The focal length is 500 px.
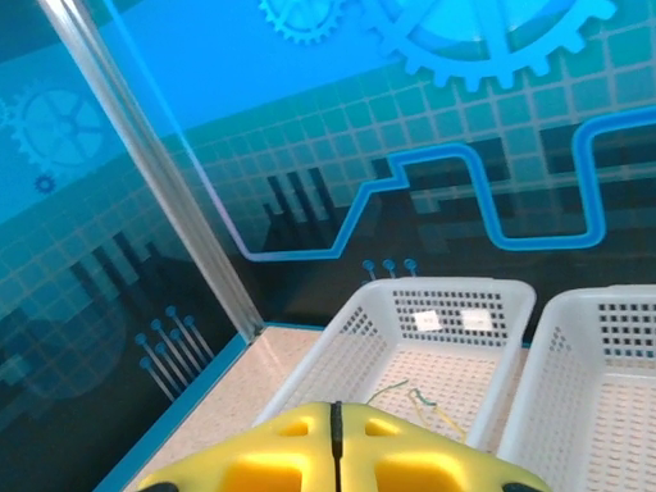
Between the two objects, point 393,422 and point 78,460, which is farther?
point 78,460

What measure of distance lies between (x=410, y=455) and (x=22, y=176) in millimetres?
816

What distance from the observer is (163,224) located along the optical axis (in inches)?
35.55

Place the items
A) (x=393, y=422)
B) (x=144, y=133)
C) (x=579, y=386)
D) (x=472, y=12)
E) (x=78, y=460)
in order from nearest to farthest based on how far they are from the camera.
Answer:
(x=393, y=422) < (x=472, y=12) < (x=579, y=386) < (x=78, y=460) < (x=144, y=133)

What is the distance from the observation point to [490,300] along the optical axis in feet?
2.132

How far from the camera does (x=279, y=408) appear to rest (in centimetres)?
60.5

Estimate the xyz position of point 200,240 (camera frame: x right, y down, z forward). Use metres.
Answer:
(-0.239, -0.011, 0.943)

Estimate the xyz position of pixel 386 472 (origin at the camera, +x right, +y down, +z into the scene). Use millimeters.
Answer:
(8, 32, 71)

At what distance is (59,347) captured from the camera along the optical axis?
0.759 metres

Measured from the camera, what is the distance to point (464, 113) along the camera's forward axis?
558mm

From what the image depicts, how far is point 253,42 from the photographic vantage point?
654 millimetres

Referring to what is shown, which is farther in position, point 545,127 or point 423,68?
point 423,68

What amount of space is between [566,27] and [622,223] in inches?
8.43

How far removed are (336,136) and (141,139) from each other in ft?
1.253

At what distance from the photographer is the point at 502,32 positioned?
0.491 metres

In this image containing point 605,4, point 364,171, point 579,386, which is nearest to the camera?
point 605,4

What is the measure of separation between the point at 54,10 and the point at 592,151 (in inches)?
30.32

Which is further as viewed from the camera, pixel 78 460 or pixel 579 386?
pixel 78 460

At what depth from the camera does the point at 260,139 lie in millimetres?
745

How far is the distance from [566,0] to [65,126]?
71.1cm

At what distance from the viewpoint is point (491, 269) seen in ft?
2.152

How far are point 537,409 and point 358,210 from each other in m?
0.358

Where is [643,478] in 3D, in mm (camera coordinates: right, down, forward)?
(296, 218, 464)
